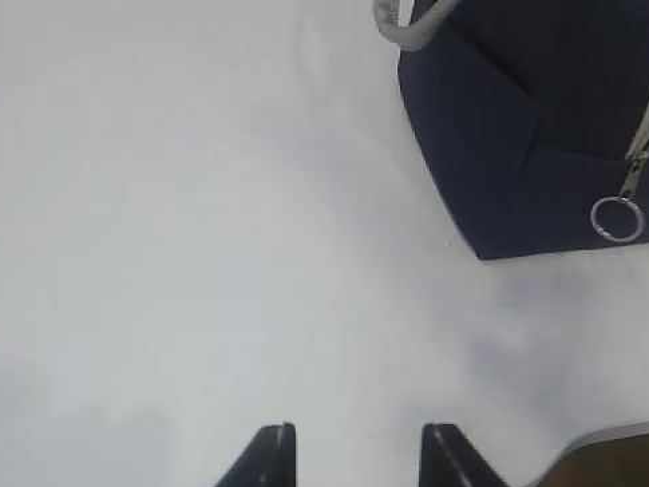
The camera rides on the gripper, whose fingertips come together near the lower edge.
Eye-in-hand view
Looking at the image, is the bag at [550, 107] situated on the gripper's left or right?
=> It's right for the bag at [550, 107].
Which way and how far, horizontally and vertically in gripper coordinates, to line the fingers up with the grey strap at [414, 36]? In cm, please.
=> The alignment correction needed for the grey strap at [414, 36] in the gripper frame is 3.5 cm to the right and 7.7 cm up.
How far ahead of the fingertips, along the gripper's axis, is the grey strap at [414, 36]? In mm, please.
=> 319 mm.
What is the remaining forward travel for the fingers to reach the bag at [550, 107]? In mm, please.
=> 257 mm forward.
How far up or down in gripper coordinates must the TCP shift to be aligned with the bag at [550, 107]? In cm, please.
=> In gripper coordinates, the vertical correction needed to align with the bag at [550, 107] is 4.2 cm up.
